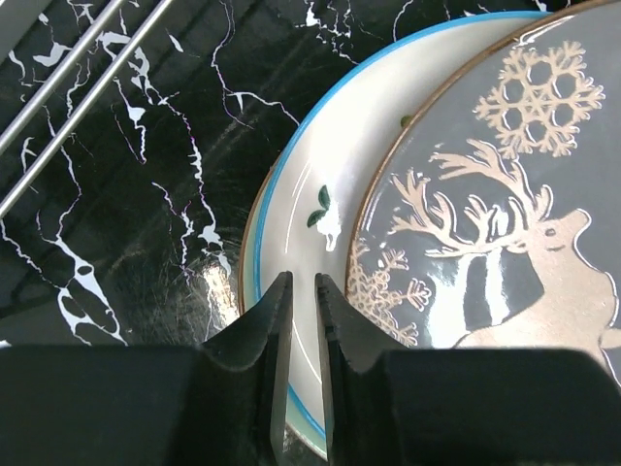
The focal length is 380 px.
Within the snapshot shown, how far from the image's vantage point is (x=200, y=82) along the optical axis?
18.5 centimetres

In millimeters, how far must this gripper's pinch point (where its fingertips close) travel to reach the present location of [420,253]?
49

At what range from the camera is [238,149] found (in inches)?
7.34

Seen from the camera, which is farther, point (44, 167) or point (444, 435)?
point (44, 167)

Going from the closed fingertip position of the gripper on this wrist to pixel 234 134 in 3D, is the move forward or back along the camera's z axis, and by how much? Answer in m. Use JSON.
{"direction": "forward", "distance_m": 0.037}

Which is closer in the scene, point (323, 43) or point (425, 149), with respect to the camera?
point (425, 149)

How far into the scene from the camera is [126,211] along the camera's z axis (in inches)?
7.38

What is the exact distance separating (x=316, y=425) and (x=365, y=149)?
0.394ft

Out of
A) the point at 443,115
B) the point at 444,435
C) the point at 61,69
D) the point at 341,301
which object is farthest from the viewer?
the point at 61,69

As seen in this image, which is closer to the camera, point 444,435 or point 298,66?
point 444,435

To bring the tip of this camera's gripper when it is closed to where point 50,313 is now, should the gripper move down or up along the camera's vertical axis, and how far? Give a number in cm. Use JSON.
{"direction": "down", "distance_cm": 1.9}

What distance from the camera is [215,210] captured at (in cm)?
18.8

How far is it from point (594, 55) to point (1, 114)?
0.264 meters

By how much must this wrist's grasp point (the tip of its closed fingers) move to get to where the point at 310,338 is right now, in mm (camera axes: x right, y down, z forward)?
(1, 25, 16)

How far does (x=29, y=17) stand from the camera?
0.184 m

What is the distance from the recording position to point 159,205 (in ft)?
0.615

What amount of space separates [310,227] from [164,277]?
3.18 inches

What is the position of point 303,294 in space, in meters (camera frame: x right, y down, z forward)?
(-0.004, 0.025, 0.165)

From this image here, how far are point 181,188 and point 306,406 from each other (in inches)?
4.62

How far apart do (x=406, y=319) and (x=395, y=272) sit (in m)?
0.021

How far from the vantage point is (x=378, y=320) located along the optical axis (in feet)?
0.522

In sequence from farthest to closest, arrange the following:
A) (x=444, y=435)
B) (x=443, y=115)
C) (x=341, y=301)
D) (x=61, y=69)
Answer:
(x=61, y=69) > (x=443, y=115) > (x=341, y=301) > (x=444, y=435)

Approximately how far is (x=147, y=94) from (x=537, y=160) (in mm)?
180

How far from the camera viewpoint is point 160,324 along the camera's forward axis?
190 mm

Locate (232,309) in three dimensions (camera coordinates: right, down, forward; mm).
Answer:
(-40, 36, 189)

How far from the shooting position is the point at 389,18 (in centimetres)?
18.4

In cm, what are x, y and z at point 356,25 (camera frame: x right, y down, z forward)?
(2.2, -10.4, 18.4)
